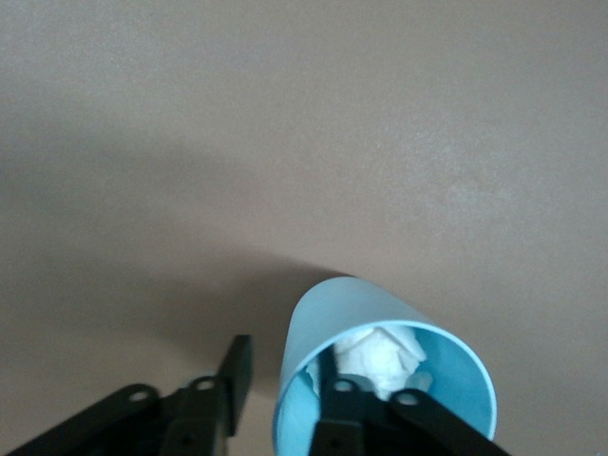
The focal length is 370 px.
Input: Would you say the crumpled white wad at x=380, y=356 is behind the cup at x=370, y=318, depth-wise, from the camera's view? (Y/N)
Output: Y
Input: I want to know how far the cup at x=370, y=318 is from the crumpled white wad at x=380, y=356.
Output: 4.3cm
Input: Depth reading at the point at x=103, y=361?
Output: 19.2cm
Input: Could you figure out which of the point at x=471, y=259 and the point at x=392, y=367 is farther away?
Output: the point at x=471, y=259
